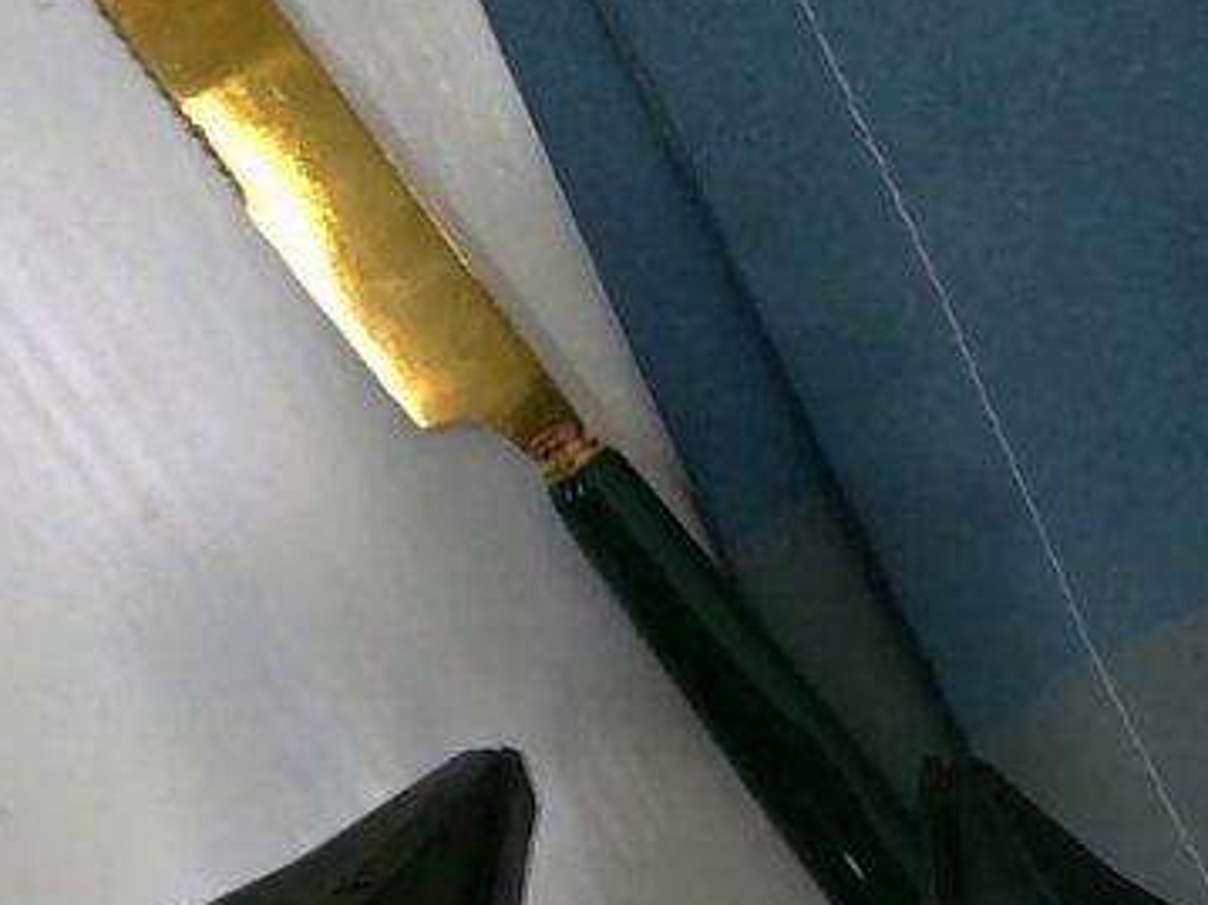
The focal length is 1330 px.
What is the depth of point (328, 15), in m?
0.139
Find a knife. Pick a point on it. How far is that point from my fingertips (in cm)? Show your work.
Where the fingertips would meet: at (718, 786), depth ~ 14.9 cm
Knife: at (324, 190), depth ~ 14.4 cm
Forward = object depth - fingertip depth = 14.4 - 14.9 = -0.5 cm
Right of the fingertips ~ -4.3 cm
Down from the fingertips ~ -6.6 cm
Total distance = sqrt(forward**2 + right**2 + down**2) = sqrt((-0.5)**2 + (-4.3)**2 + (-6.6)**2) = 7.9 cm
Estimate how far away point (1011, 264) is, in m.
0.153
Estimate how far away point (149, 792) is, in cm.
16.3
